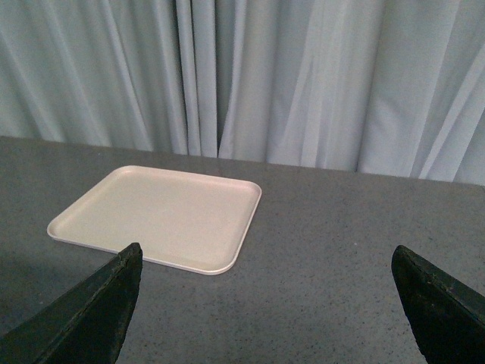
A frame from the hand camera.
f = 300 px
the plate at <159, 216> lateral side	Left.
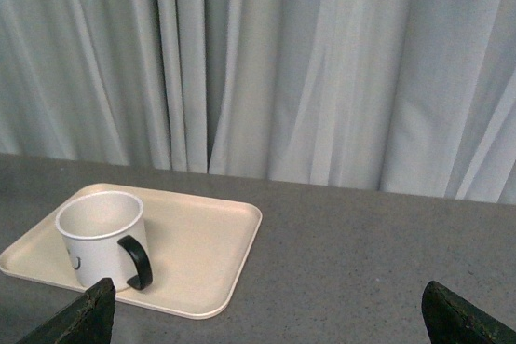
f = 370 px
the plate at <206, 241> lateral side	Left.
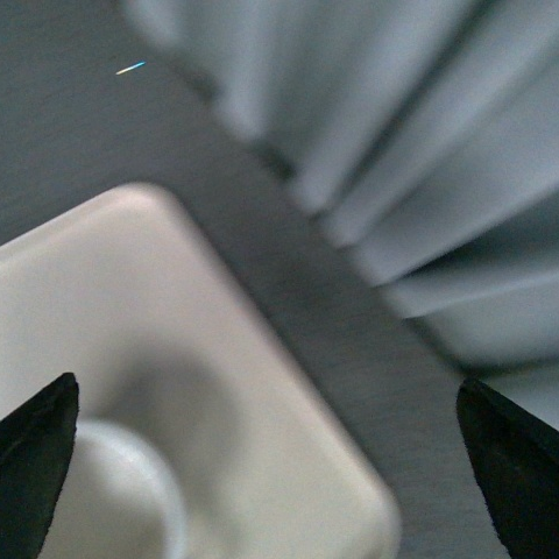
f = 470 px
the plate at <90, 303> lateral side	Left.
